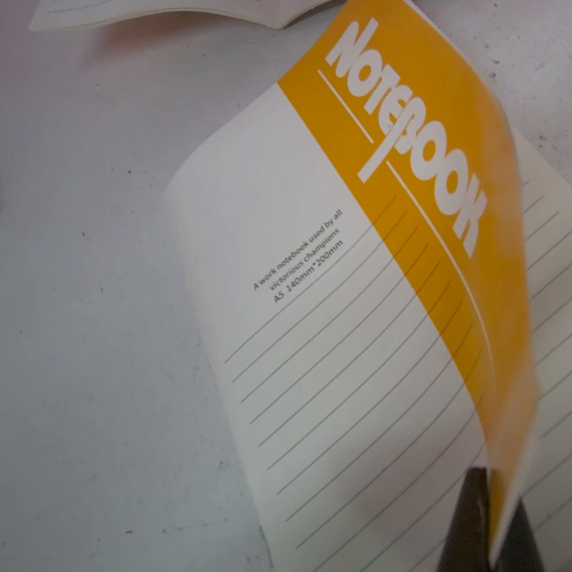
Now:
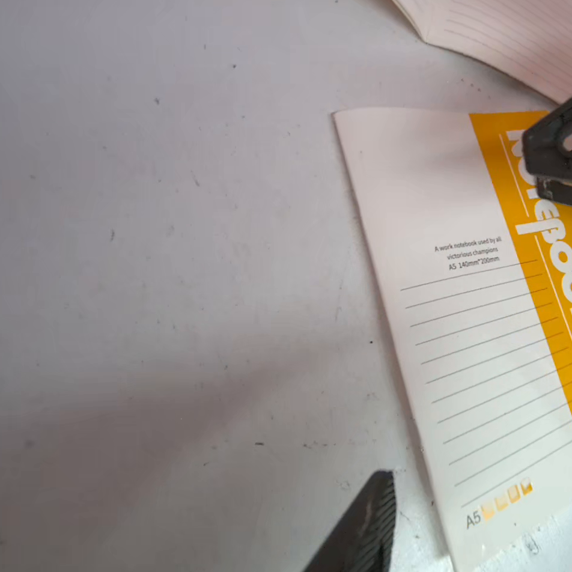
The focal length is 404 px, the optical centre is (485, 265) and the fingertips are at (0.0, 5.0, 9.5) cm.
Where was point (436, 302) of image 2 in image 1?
[268, 353]
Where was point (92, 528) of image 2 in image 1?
out of view
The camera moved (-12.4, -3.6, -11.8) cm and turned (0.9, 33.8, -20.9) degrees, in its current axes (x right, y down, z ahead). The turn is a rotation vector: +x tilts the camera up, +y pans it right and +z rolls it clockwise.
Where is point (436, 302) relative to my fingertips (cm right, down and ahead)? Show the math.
In image 1: (268, 353)
Lens distortion: small
Without the rotation = (268, 353) rotated by (-0.9, -33.8, 20.9) degrees = (-322, 212)
Parallax in x = -322 − 436 = -758 px
Pixels from centre = -322 − 485 = -807 px
Depth = (focal length × move right − pixels from centre × move ahead) ÷ parallax = (404 × (-12.4) − (-807) × (-11.8)) ÷ (-758) = (-5009.6 − 9522.6) ÷ (-758) = -14532.2 ÷ (-758) = 19.2 cm
Right of the camera ≈ -2.3 cm
Down from the camera ≈ 1.6 cm
Offset = (right, down, depth) − fingertips = (-2.3, 1.6, 19.2) − (0.0, 5.0, 9.5) = (-2.3, -3.4, 9.7) cm
Between the fingers? no
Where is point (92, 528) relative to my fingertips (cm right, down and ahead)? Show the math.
In image 1: out of view, so can't triangulate
Estimated depth ≈ 12.7 cm
Right of the camera ≈ -12.4 cm
Down from the camera ≈ 7.8 cm
Offset = (right, down, depth) − fingertips = (-12.4, 7.8, 12.7) − (0.0, 5.0, 9.5) = (-12.4, 2.8, 3.2) cm
Between the fingers? no
